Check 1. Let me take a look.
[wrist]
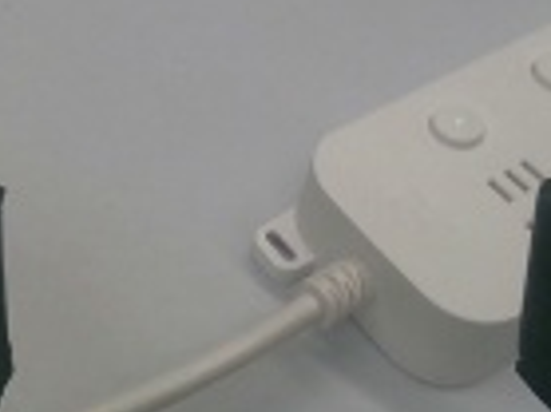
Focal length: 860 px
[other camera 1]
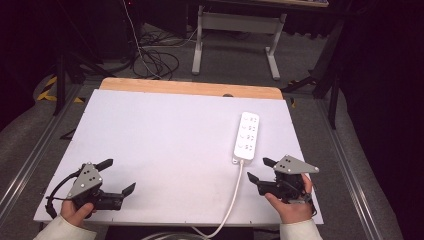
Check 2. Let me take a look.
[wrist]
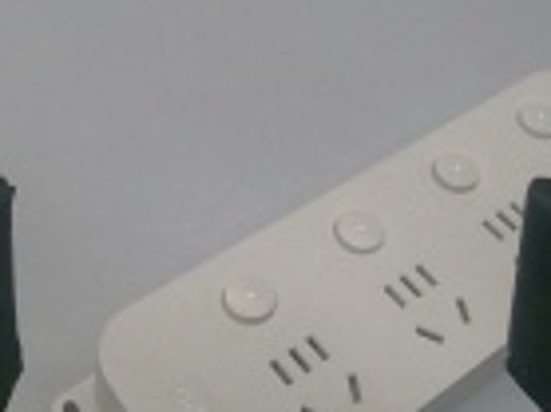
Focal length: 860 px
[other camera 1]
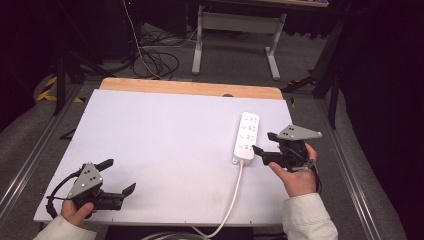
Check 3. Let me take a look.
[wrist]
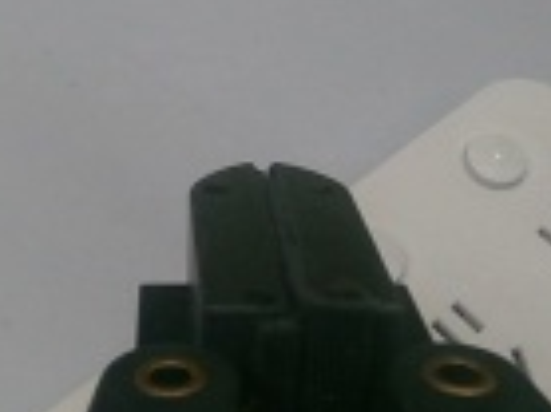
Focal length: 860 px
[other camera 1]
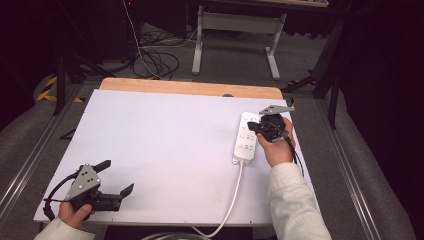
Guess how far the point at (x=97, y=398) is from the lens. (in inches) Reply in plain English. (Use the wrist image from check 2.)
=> Approximately 8.9 inches.
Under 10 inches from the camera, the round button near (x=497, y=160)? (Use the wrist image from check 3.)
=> Yes.
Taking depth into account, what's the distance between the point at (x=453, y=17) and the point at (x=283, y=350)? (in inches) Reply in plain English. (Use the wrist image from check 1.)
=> Just about 6.0 inches.
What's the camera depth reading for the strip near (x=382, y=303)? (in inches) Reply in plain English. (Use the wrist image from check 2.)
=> Around 9.5 inches.
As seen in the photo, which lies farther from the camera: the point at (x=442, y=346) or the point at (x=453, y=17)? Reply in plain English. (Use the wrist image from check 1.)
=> The point at (x=453, y=17), by depth.
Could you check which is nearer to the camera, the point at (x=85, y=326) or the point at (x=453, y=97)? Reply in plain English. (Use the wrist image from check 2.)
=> The point at (x=85, y=326), by the look of it.
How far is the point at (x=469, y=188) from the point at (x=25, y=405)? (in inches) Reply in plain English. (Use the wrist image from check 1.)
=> Around 4.8 inches, point to point.
